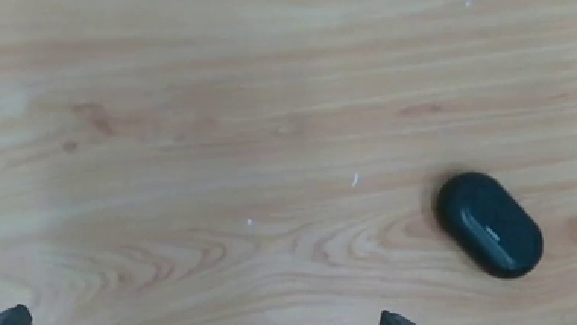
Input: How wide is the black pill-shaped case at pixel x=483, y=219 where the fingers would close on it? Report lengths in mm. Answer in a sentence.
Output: Edge to edge, the black pill-shaped case at pixel x=483, y=219 spans 37 mm.
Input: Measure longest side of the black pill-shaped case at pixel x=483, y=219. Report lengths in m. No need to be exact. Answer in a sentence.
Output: Lengthwise, the black pill-shaped case at pixel x=483, y=219 comes in at around 0.07 m.
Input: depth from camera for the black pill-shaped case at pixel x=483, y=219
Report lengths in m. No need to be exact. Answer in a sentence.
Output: The distance from the camera to the black pill-shaped case at pixel x=483, y=219 is 0.35 m.
